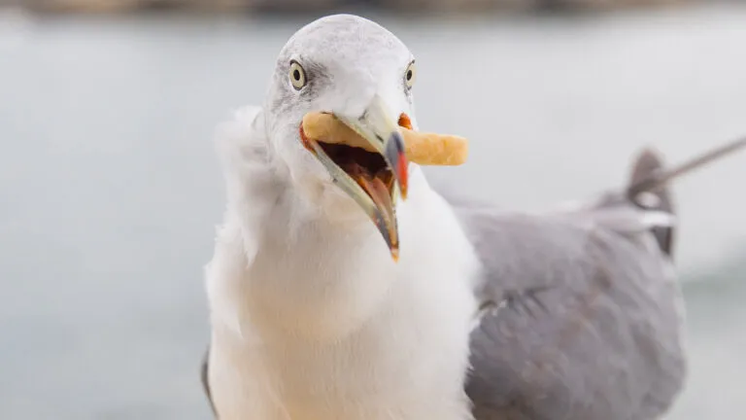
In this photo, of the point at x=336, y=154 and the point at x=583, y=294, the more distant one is the point at x=583, y=294.
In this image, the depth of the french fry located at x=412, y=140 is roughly 69.3 centimeters.
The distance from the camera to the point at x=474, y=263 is 92.6 centimeters.
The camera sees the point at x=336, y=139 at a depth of 69.5 centimeters.
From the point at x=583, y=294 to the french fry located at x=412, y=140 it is 34.2 centimeters.
